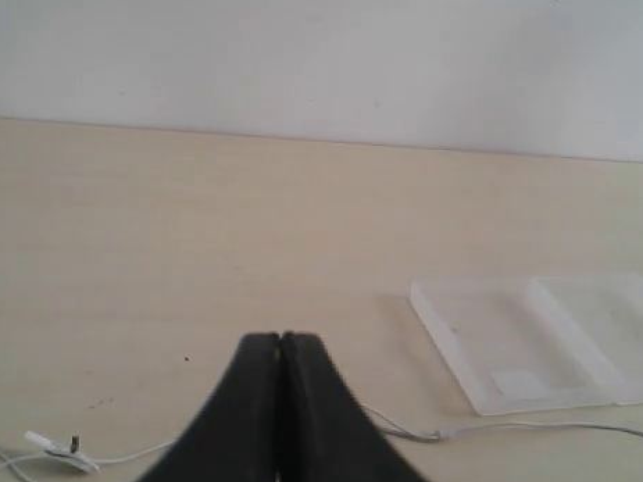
(1) Along the optical axis, what's the offset from the surface at <631, 379> to the surface at <518, 152>?
Solution: about 291 millimeters
(2) which is nearer, the surface at <136, 404> or the surface at <135, 292>
Solution: the surface at <136, 404>
(3) How far is it from the surface at <602, 97> over to the surface at <631, 379>?
Solution: about 372 millimeters
